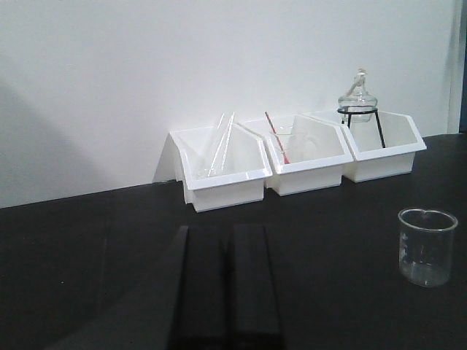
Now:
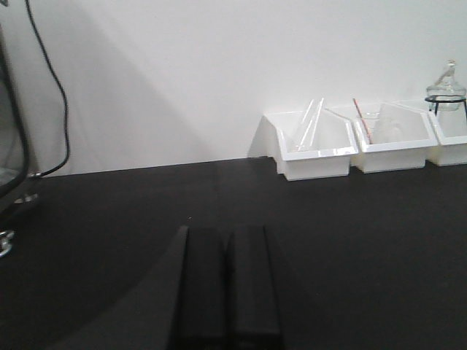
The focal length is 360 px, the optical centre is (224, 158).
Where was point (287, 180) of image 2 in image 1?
[195, 211]
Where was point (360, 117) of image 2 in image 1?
[273, 133]
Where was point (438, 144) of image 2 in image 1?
[354, 159]
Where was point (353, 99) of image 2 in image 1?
[265, 113]
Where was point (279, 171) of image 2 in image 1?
[186, 201]
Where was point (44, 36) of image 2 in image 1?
out of view
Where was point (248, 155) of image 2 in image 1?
[154, 180]
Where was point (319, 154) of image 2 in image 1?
[230, 179]
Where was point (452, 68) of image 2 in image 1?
[363, 77]
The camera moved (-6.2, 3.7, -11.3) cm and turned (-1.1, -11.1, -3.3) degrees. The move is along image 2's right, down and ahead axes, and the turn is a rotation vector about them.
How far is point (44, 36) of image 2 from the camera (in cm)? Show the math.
In image 1: out of view, so can't triangulate
Estimated depth ≈ 83.6 cm
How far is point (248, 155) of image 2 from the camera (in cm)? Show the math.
In image 1: (154, 180)
Lens distortion: small
With the camera's turn undone = (154, 180) rotated by (1.1, 11.1, 3.3) degrees = (224, 171)
Disparity in x = 224 - 248 = -24 px
Pixels from centre = 224 - 224 = 0 px
Depth = (focal length × move right - pixels from centre × move ahead) / disparity = (360 × (-6.2) - 0 × (-11.3)) / (-24) = (-2232 - 0) / (-24) = -2232 / (-24) = 93.0 cm
